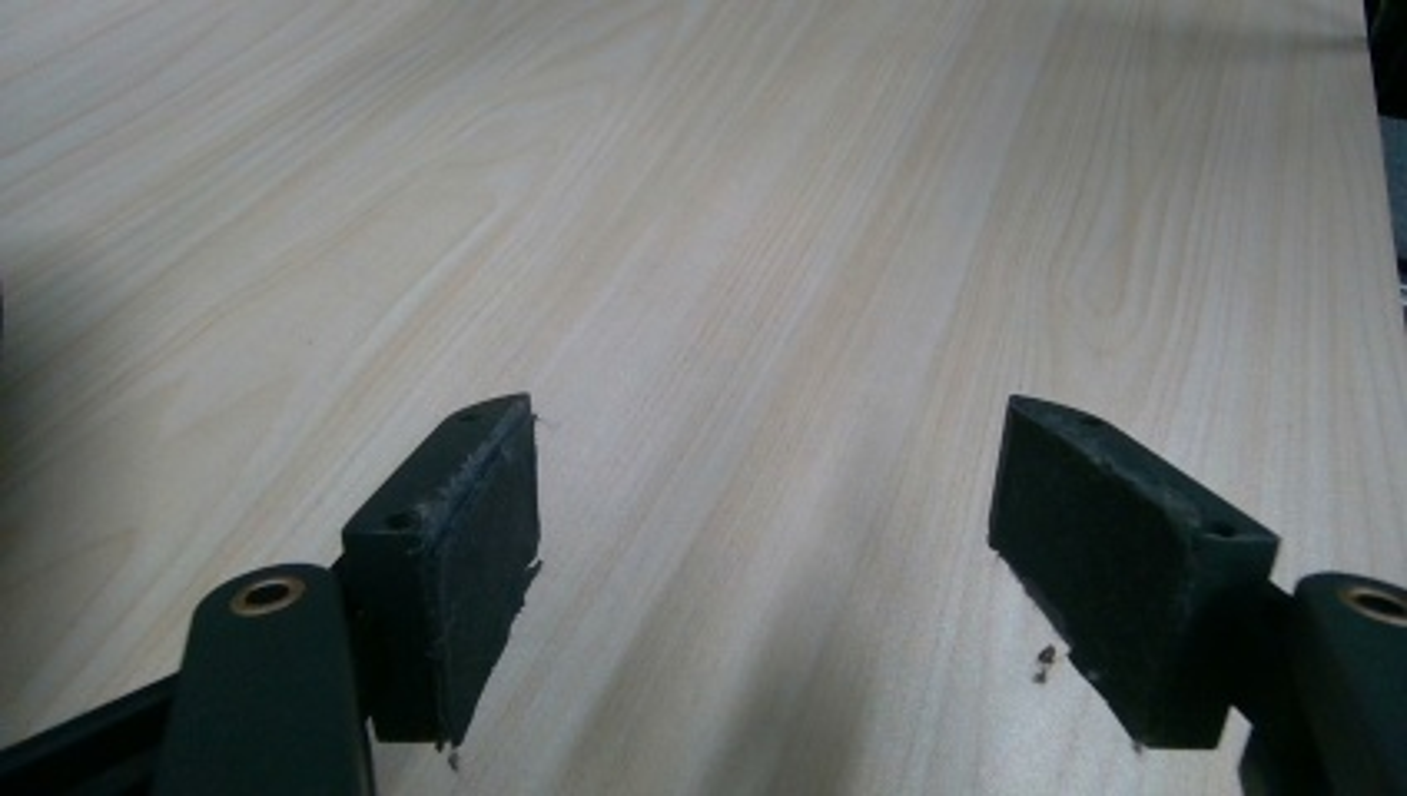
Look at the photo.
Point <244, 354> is 0 millimetres above the table.
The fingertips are 36 millimetres off the table.
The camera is 131 millimetres above the table.
